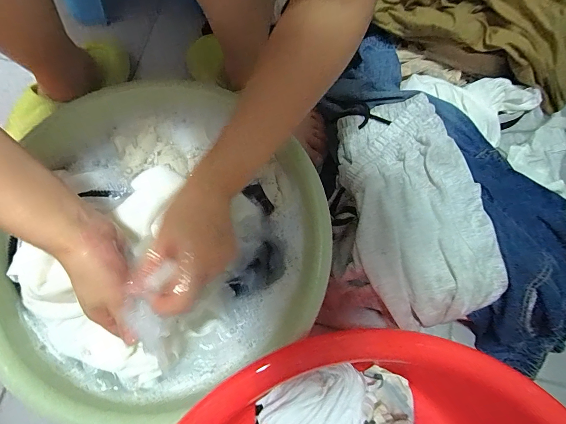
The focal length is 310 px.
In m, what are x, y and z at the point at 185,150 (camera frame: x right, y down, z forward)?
(-0.126, -0.079, 0.404)

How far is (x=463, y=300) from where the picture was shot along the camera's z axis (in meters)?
0.360

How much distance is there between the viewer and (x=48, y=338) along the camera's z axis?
1.142 ft

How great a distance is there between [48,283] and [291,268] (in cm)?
25.9

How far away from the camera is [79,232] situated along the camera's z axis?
26.2 cm

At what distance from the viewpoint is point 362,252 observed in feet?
1.225

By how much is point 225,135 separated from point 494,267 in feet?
1.117

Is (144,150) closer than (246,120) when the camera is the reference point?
No

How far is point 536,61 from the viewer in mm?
392

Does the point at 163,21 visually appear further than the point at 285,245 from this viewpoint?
Yes

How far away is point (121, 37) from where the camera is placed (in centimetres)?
53.3

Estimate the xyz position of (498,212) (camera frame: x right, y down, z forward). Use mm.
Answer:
(258, 1, 373)

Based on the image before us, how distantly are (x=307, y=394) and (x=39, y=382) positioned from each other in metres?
0.274

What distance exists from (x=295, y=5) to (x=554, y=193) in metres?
0.414

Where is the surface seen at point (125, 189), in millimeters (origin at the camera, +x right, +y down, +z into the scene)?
(-196, -28, 392)

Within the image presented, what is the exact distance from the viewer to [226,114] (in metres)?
0.399

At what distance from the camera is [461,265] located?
357 mm

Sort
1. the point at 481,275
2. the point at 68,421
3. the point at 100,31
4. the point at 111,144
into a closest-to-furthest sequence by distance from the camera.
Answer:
the point at 68,421
the point at 481,275
the point at 111,144
the point at 100,31

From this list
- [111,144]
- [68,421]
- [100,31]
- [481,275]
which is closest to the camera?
[68,421]

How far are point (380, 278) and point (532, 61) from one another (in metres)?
0.338

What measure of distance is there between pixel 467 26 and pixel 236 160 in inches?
14.16

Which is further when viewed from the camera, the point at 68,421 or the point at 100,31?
the point at 100,31

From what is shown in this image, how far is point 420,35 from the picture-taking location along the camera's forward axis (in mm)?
435
